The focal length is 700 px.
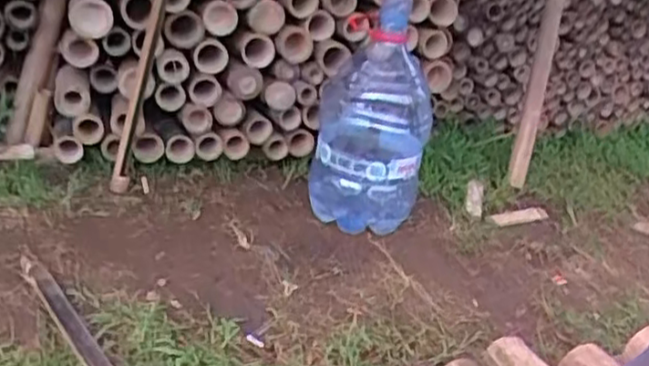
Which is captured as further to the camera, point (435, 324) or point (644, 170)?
point (644, 170)

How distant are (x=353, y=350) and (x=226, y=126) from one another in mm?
739

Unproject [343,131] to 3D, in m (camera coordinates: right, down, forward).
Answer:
(0.044, -0.120, 1.649)

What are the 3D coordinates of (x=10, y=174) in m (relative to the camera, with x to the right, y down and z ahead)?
(-0.665, -0.018, 1.514)

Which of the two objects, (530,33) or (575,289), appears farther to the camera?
(530,33)

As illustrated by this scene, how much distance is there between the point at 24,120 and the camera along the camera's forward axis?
5.523 feet

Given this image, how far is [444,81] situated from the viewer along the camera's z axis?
1999 mm

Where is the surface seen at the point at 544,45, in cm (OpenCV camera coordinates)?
(66.0, -41.3, 208.7)

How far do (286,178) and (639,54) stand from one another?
1.44 metres

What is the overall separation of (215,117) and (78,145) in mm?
329

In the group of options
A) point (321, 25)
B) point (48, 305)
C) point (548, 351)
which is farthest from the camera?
point (321, 25)

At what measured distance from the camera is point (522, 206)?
194.0 cm

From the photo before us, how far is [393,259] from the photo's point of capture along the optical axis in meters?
1.53

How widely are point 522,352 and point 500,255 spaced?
0.66 metres

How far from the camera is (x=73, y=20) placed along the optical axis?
1545mm

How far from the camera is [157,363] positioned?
1.13 meters

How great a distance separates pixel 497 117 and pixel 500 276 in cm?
89.0

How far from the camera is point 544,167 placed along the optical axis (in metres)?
2.16

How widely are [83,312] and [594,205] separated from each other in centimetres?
144.0

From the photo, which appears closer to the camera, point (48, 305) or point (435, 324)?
point (48, 305)

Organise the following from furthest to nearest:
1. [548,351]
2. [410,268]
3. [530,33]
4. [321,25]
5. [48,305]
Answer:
[530,33]
[321,25]
[410,268]
[548,351]
[48,305]

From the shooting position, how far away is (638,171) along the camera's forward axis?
231.1cm

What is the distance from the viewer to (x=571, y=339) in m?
1.36
